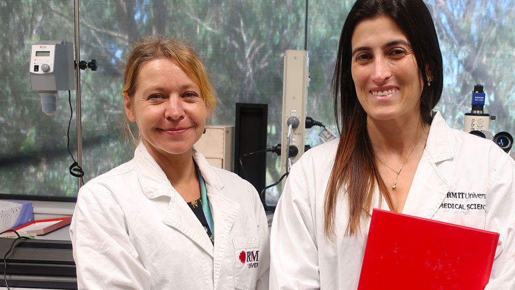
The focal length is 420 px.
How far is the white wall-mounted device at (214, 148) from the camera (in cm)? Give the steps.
Endpoints: (218, 125), (218, 167)
Actual span ≈ 21.7 cm
Apparent span = 167 - 125 = 42 px
Depth = focal length × actual span / apparent span = 420 × 21.7 / 42 = 217.0 cm
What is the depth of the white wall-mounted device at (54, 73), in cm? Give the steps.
Endpoints: (51, 40), (51, 114)
Actual span ≈ 33.6 cm
Apparent span = 114 - 40 = 74 px
Depth = focal length × actual span / apparent span = 420 × 33.6 / 74 = 190.7 cm
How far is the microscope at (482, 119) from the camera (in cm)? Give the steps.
Endpoints: (473, 88), (510, 151)
Actual span ≈ 30.8 cm
Apparent span = √((510 - 473)² + (151 - 88)²) = 73 px
Depth = focal length × actual span / apparent span = 420 × 30.8 / 73 = 177.2 cm
